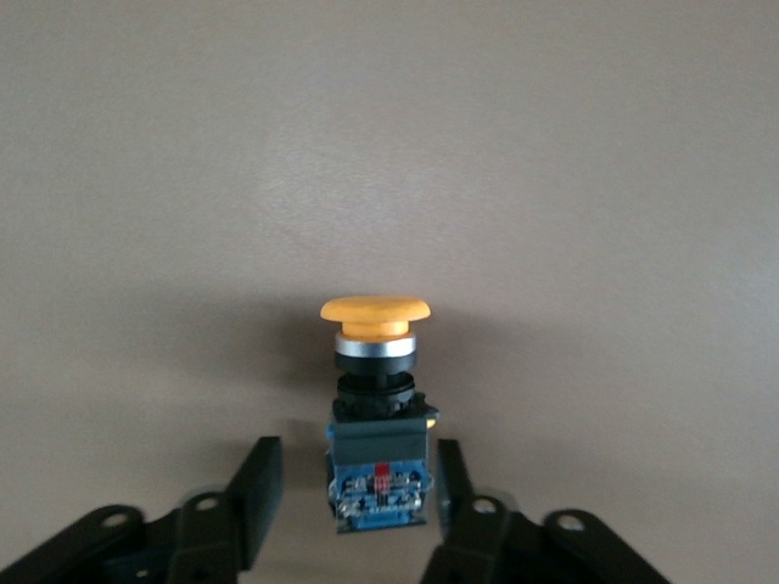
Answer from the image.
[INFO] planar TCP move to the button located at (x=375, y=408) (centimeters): right by 0, then up by 2
